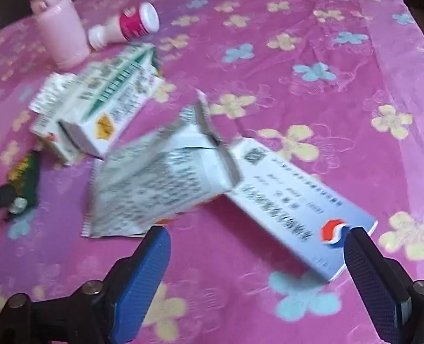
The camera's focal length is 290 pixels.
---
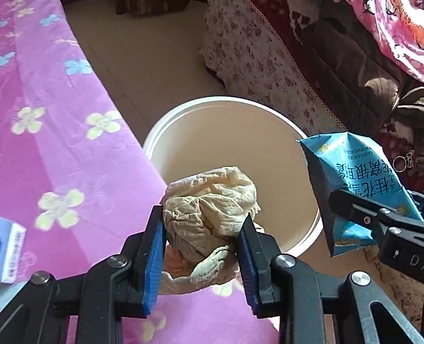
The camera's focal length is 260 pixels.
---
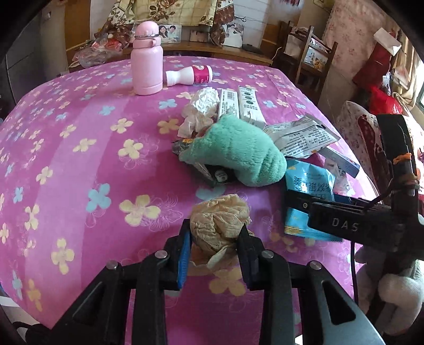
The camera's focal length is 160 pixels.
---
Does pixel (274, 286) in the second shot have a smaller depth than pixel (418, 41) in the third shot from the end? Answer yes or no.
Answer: yes
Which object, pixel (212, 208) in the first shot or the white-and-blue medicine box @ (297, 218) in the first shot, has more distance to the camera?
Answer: pixel (212, 208) in the first shot
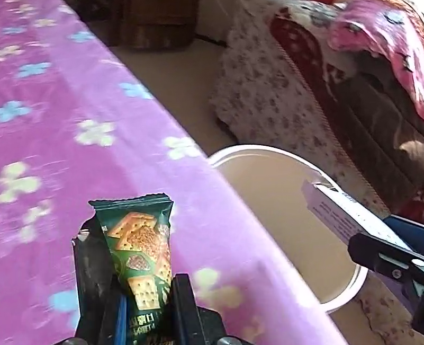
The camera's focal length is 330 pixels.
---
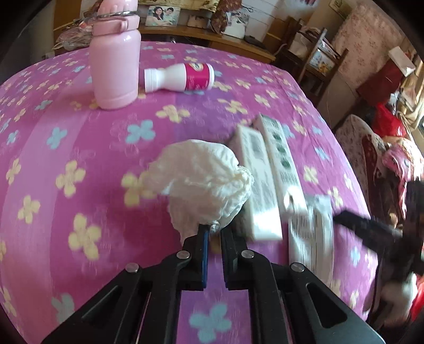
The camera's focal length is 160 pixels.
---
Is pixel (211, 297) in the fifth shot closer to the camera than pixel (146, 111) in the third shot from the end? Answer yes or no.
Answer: yes
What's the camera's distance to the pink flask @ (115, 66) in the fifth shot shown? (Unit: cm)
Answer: 12.9
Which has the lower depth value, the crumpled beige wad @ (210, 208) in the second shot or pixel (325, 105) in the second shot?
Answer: crumpled beige wad @ (210, 208) in the second shot
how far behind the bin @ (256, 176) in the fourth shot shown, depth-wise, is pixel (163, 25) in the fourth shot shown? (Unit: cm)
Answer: 84.9
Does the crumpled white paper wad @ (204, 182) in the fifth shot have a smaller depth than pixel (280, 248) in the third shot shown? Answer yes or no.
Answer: yes
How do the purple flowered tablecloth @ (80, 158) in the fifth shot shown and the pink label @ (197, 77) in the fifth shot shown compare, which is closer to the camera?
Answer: purple flowered tablecloth
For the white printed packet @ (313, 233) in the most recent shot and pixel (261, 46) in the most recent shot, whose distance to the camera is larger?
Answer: pixel (261, 46) in the most recent shot
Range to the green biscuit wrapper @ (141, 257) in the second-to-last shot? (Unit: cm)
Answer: 10.8
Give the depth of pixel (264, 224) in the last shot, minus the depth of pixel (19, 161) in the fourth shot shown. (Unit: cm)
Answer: -13.2
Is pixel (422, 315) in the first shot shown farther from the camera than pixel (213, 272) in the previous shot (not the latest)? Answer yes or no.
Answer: no
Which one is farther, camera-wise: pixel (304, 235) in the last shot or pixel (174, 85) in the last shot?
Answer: pixel (174, 85) in the last shot
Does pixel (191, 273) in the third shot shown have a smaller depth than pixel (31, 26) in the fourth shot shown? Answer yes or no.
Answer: yes
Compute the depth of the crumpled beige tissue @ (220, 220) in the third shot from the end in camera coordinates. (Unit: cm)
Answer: 10.3
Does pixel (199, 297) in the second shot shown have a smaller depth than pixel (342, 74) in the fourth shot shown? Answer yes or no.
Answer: yes
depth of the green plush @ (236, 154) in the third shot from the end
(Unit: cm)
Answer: 13.8
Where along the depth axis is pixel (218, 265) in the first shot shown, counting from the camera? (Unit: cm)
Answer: 17.9
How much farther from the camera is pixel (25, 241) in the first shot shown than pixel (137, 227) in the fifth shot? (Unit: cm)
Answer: 10.2
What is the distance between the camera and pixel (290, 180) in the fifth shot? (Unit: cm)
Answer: 13.1
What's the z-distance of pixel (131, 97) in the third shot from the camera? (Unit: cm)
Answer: 28.6
